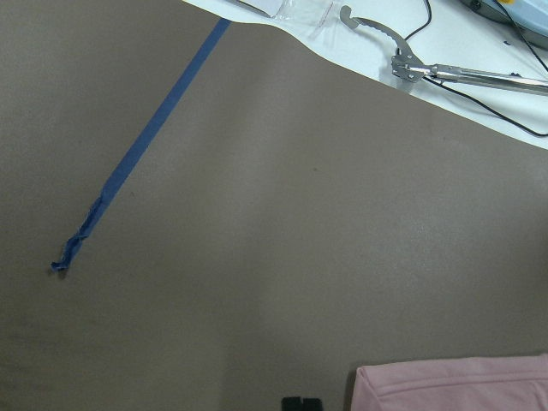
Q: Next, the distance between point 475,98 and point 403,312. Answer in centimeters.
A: Somewhere around 39.5 centimeters.
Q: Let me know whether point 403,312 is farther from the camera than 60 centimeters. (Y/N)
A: N
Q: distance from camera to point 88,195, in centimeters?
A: Roughly 25.5 centimeters from the viewpoint.
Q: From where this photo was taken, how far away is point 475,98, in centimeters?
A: Point 475,98 sits about 53.4 centimeters away.
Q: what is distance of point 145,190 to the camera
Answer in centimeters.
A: Somewhere near 26.4 centimeters.
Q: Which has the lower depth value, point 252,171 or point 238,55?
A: Should be point 252,171.
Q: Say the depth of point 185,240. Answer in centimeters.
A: It's roughly 25.4 centimeters from the lens.
